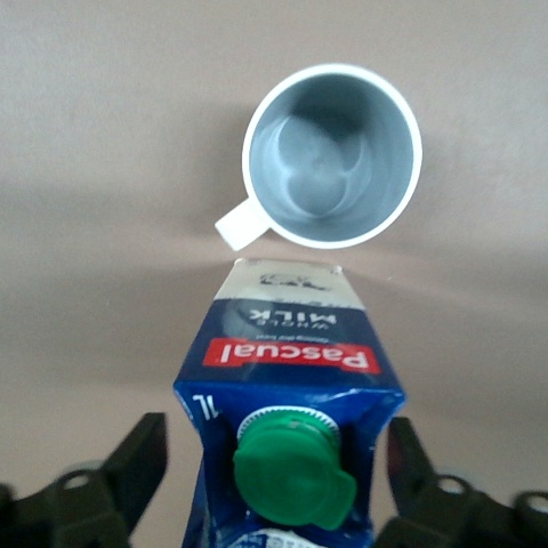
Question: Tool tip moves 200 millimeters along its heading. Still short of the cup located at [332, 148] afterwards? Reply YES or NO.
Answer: NO

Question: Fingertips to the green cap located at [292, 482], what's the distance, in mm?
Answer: The fingertips are 34 millimeters from the green cap located at [292, 482].

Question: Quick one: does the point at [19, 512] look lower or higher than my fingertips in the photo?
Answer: The point at [19, 512] is lower in the photo.

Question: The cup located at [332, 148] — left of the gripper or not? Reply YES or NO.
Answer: NO

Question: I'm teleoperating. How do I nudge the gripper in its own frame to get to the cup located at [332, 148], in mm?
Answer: Using the gripper's own axes, the move from the fingertips to the cup located at [332, 148] is 28 millimeters to the right, 136 millimeters up and 138 millimeters forward.

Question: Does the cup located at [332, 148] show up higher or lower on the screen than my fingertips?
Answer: In the picture, the cup located at [332, 148] appears higher than the fingertips.

